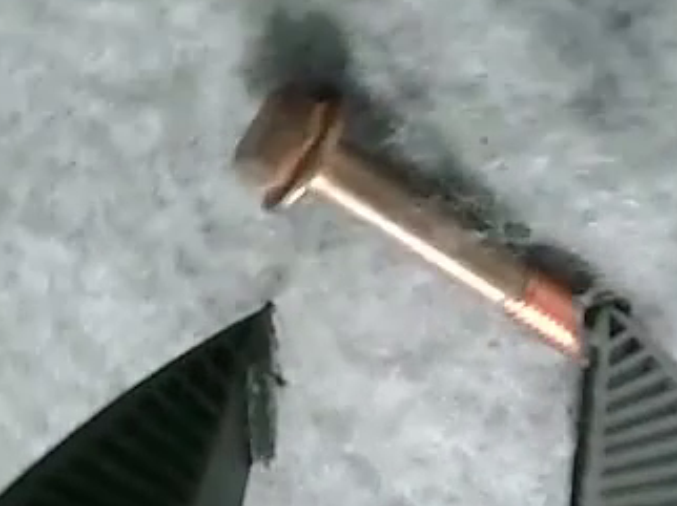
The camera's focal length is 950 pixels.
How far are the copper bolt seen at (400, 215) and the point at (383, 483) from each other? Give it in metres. 0.064 m.
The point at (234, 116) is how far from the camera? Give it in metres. 0.139 m.
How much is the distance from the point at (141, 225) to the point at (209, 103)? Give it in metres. 0.027 m.
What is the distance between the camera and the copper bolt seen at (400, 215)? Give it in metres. 0.139 m.
